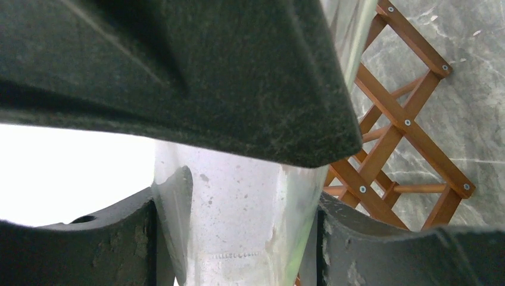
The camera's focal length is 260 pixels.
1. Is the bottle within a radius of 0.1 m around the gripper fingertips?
yes
